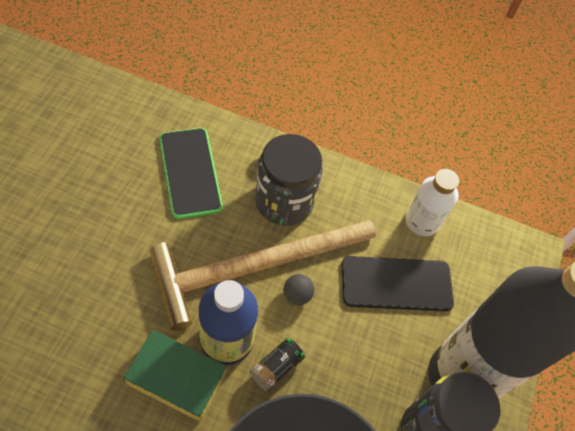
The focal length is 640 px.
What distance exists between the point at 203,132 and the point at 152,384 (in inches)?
14.77

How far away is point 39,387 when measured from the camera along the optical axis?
2.437 ft

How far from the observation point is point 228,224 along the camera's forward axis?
0.870 metres

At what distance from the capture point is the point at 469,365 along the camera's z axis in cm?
67.8

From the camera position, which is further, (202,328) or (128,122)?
(128,122)

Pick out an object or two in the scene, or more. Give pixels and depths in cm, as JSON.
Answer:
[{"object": "sponge", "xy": [175, 374], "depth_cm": 73.4}, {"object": "bottle", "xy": [433, 203], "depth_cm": 82.3}, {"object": "jar", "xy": [287, 179], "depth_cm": 78.5}, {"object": "hammer", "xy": [241, 266], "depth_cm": 81.5}]

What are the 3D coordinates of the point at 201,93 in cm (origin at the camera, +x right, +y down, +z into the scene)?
(-27.7, -39.3, 206.4)

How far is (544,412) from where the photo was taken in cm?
166.3

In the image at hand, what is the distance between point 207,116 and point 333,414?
0.474 metres

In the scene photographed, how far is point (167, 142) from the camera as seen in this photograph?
0.916 metres

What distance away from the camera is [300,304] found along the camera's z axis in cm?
80.4

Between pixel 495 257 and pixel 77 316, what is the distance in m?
0.559

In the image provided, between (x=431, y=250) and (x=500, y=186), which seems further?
(x=500, y=186)

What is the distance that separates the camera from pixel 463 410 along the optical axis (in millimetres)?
633

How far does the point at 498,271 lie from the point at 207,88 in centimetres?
140.8

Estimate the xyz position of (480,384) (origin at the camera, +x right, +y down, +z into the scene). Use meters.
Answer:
(0.195, 0.172, 0.648)

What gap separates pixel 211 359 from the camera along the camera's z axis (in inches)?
29.40
